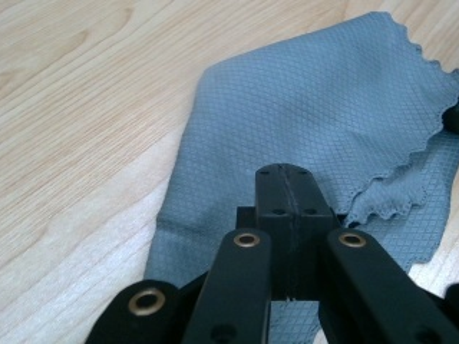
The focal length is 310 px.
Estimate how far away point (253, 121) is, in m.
0.152
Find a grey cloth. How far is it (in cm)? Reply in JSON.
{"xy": [326, 103], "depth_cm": 16.2}
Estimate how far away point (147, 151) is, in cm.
15.8
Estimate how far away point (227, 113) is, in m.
0.154
